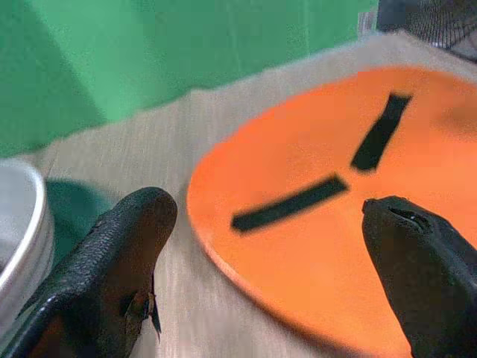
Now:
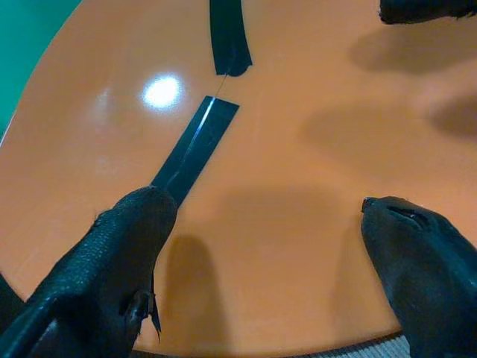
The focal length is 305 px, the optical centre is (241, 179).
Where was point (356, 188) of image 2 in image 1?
[368, 266]
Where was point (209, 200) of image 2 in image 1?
[268, 244]
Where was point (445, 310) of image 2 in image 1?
on the gripper
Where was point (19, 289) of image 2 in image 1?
hidden
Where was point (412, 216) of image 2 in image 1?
on the gripper
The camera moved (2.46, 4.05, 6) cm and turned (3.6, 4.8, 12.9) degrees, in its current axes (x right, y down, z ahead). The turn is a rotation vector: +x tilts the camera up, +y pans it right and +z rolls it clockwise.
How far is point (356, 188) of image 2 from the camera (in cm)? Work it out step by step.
Same point in image 1: (368, 266)
Lens distortion: small
With the camera's turn undone = (368, 266) rotated by (-3.6, -4.8, -12.9) degrees = (359, 256)
Parallax in y = 256 - 188 = 68 px
Pixels from centre = 256 - 179 = 77 px
Depth = (focal length · move down - pixels from centre · move ahead) / parallax = (305 · 4.05 - 77 · 6) / 68 = (1235.25 - 462) / 68 = 773.25 / 68 = 11.4 cm
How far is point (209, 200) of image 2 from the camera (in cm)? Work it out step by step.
Same point in image 1: (268, 244)
Lens distortion: small
With the camera's turn undone = (268, 244) rotated by (-3.6, -4.8, -12.9) degrees = (259, 259)
Parallax in y = 259 - 200 = 59 px
Pixels from centre = 259 - 179 = 80 px
Depth = (focal length · move down - pixels from centre · move ahead) / parallax = (305 · 4.05 - 80 · 6) / 59 = (1235.25 - 480) / 59 = 755.25 / 59 = 12.8 cm
